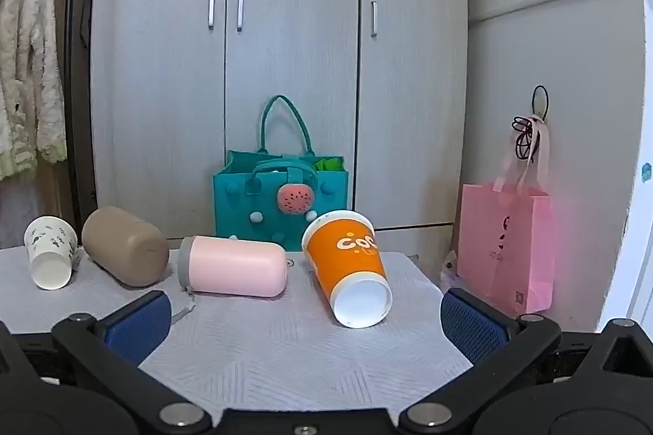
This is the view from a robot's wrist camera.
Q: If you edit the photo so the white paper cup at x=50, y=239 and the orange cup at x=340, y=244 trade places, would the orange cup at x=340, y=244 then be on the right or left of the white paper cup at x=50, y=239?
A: left
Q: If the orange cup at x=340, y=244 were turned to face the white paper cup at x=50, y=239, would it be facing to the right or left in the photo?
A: left
